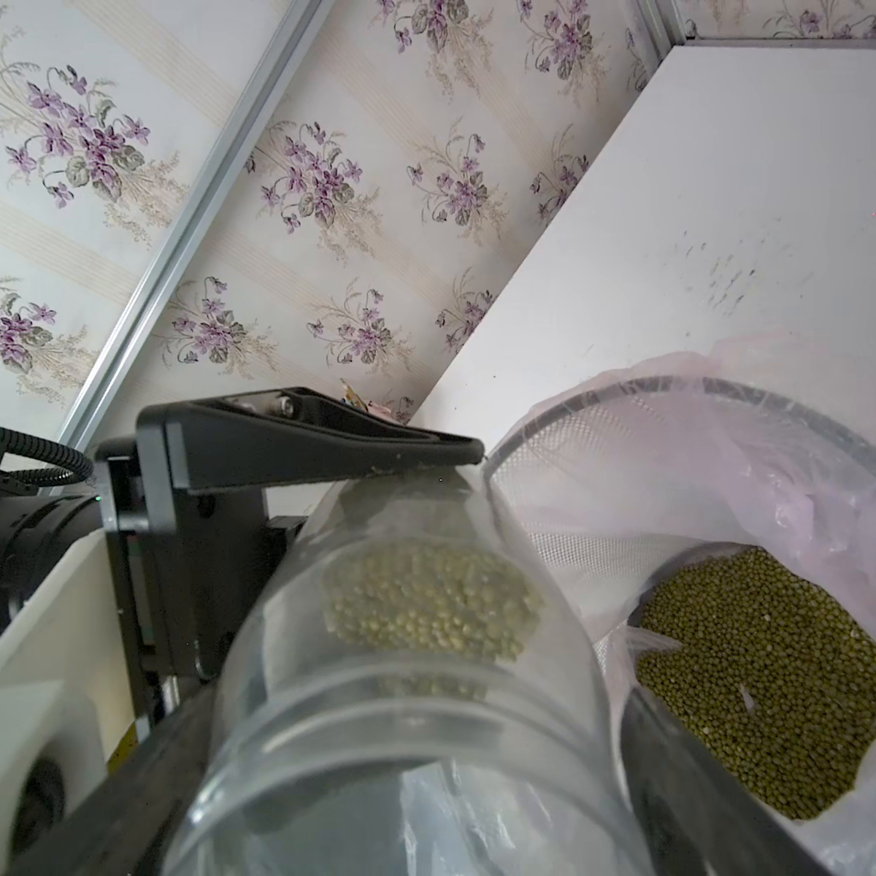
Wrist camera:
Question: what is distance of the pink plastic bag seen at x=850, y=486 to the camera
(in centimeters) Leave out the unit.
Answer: 18.6

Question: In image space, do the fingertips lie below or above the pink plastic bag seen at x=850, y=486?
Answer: below

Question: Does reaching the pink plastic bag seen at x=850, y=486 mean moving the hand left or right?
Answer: right

